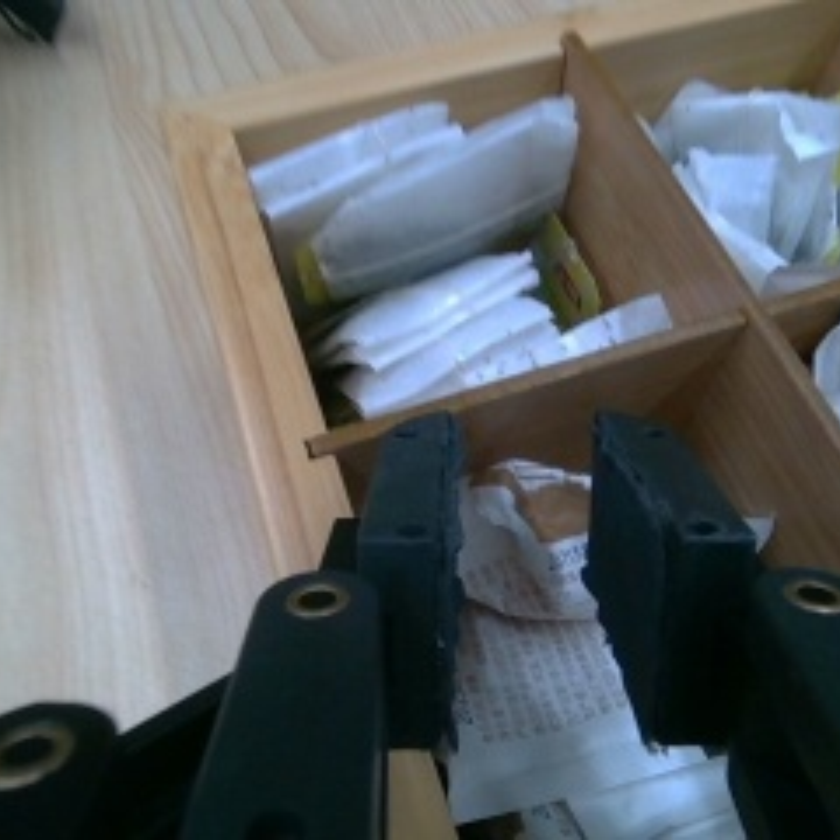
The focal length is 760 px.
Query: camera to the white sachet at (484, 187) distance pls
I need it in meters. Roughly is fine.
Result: 0.15 m
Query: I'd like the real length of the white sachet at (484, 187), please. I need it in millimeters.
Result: 61 mm
